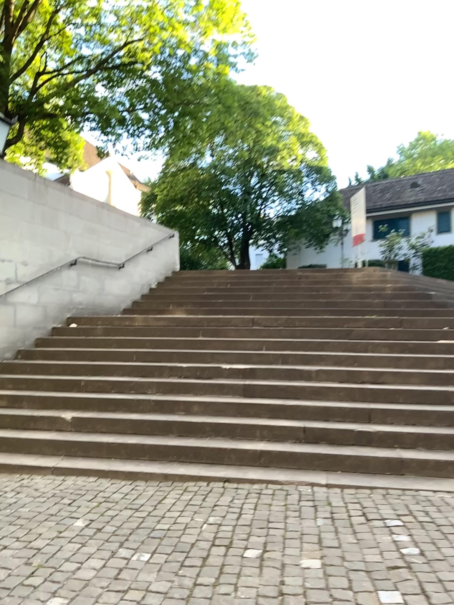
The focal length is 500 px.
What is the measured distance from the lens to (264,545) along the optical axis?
299cm

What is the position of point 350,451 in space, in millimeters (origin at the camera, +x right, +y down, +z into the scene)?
(1063, 1335, 4316)

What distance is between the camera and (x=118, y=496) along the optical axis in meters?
3.86

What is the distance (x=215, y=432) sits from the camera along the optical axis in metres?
4.80

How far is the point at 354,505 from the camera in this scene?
141 inches

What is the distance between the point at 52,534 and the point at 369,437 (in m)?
2.71

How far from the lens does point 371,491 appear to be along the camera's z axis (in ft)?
12.7

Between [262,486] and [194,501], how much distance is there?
600 mm

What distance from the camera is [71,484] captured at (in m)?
4.15

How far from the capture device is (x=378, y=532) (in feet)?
10.3

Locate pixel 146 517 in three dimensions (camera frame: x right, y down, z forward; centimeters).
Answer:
(-54, 152, 345)

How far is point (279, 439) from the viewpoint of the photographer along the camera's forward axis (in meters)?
4.62

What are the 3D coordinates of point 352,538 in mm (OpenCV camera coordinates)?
(769, 1480, 3064)

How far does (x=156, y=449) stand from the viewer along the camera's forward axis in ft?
15.6
